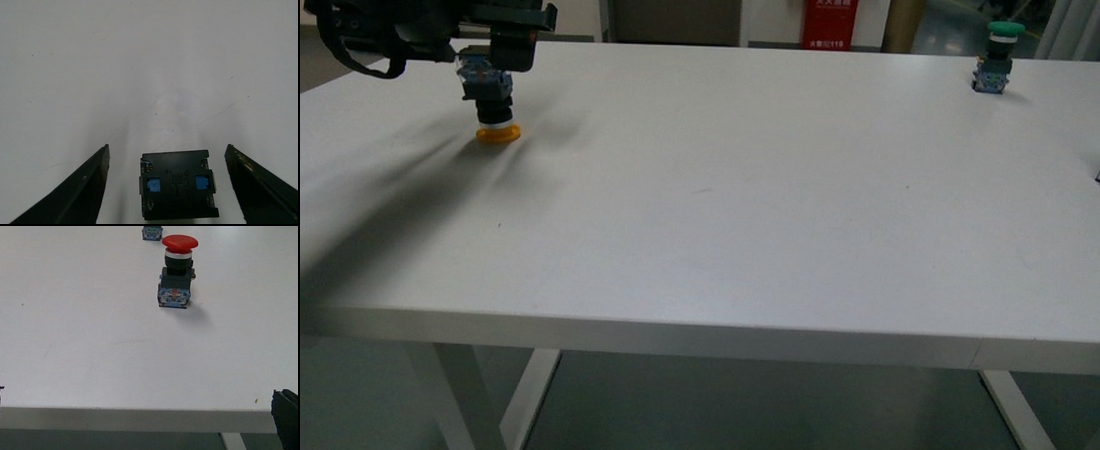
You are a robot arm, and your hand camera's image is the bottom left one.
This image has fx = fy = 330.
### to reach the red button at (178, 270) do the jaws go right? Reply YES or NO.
YES

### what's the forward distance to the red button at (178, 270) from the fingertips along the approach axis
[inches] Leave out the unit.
9.9

